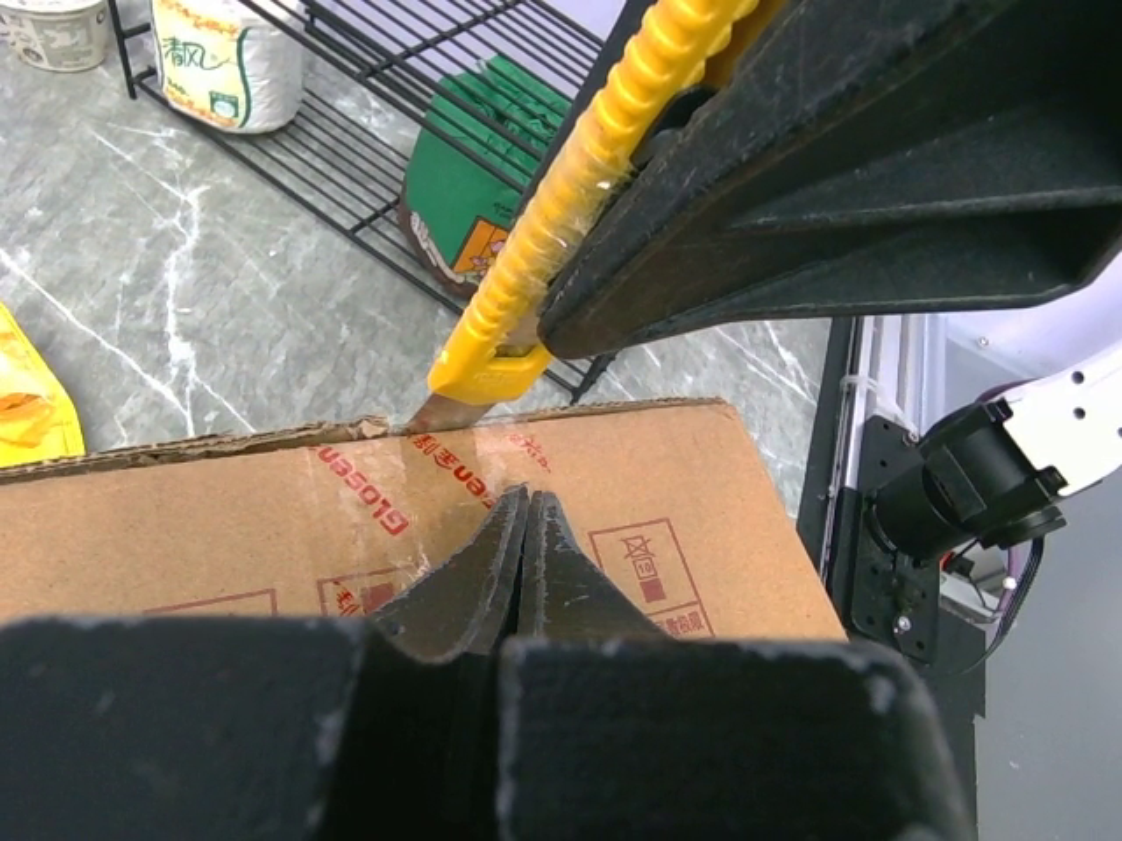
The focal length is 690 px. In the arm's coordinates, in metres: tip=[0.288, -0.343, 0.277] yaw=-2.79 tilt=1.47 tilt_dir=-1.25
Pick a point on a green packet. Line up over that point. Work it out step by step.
Green packet: at (458, 211)
Spot straight below the gripper: (531, 506)
Offset right in the picture ≈ -0.015 m
Offset up in the picture ≈ 0.295 m
Picture right, in the arm's axes = (cos(yaw), sin(yaw)) = (cos(-2.79), sin(-2.79)) = (-0.939, -0.344)
Picture up, in the arm's axes = (-sin(yaw), cos(yaw)) = (0.344, -0.939)
Move = offset right * picture right + offset up * picture up = -0.015 * (-0.939, -0.344) + 0.295 * (0.344, -0.939) = (0.116, -0.272) m
New position = tip + move = (0.288, -0.343) + (0.116, -0.272) = (0.404, -0.615) m
Distance to move = sqrt(0.116^2 + (-0.272)^2) = 0.296 m
Lined up before the move (within 0.02 m)? 0.296 >= 0.02, so no
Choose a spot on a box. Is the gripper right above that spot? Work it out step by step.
Box: at (312, 521)
Spot straight below the gripper: (531, 506)
Offset right in the picture ≈ -0.044 m
Offset up in the picture ≈ -0.009 m
Picture right, in the arm's axes = (cos(yaw), sin(yaw)) = (cos(-2.79), sin(-2.79)) = (-0.939, -0.344)
Picture up, in the arm's axes = (-sin(yaw), cos(yaw)) = (0.344, -0.939)
Move = offset right * picture right + offset up * picture up = -0.044 * (-0.939, -0.344) + (-0.009) * (0.344, -0.939) = (0.038, 0.024) m
New position = tip + move = (0.288, -0.343) + (0.038, 0.024) = (0.326, -0.319) m
Distance to move = sqrt(0.038^2 + 0.024^2) = 0.045 m
Lined up (within 0.02 m)? 0.045 >= 0.02, so no
